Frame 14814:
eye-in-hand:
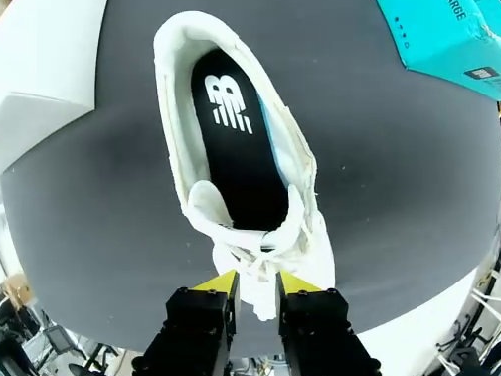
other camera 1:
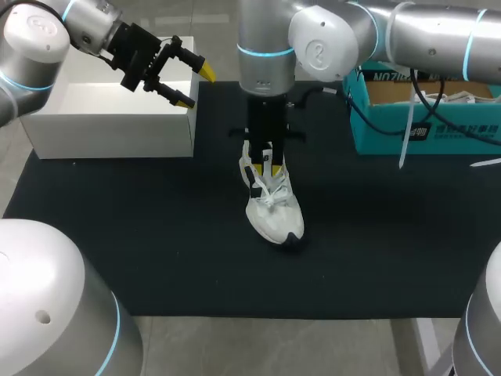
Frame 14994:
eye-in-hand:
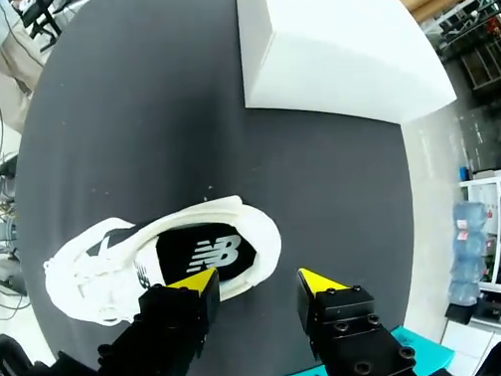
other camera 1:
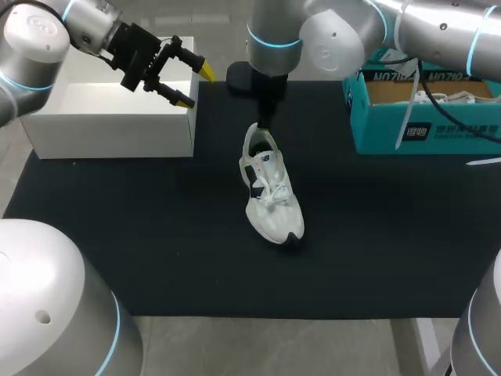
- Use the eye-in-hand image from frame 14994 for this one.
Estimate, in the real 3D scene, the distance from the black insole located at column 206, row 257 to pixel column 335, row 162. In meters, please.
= 0.212
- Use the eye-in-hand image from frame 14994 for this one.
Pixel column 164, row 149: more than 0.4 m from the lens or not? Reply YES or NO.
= NO
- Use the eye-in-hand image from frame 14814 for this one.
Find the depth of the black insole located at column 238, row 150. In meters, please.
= 0.179
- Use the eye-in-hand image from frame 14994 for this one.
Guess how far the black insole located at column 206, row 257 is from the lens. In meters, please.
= 0.196
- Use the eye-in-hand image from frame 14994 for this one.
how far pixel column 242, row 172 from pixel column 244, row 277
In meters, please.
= 0.136
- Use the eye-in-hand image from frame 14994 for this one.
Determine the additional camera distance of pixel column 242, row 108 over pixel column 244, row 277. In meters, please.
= 0.114
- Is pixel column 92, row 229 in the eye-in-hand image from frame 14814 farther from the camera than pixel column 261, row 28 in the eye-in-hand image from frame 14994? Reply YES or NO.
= YES
